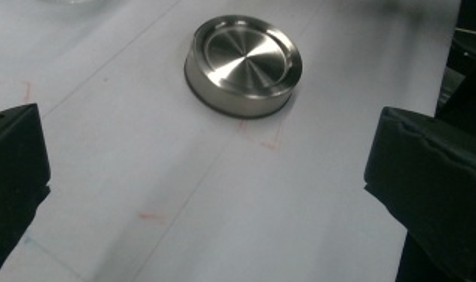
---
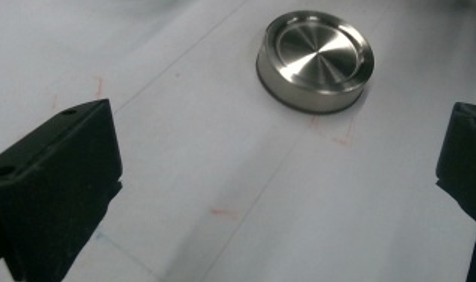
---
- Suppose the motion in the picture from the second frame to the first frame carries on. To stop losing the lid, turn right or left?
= left
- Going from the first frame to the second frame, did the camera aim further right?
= no
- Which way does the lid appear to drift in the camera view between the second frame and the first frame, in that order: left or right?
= left
